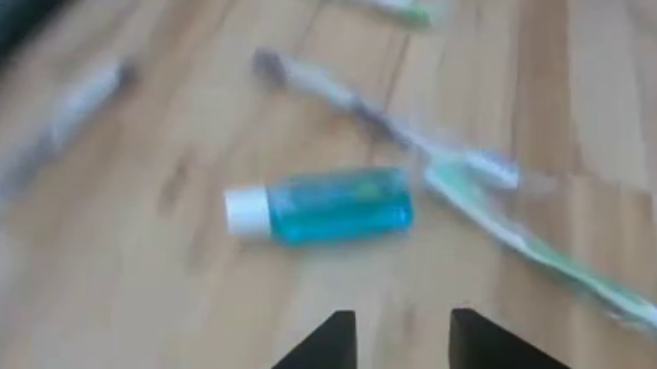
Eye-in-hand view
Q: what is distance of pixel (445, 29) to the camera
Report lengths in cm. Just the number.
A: 39.9
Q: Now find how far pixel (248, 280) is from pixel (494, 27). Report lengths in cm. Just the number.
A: 26.6
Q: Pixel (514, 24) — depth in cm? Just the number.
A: 40.5
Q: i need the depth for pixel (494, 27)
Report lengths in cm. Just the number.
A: 40.2
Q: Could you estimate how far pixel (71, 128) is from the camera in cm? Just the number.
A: 32.6
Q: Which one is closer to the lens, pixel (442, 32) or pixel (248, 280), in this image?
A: pixel (248, 280)
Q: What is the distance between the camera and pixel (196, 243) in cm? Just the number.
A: 27.5
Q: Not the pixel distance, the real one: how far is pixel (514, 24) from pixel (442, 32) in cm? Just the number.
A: 5.7
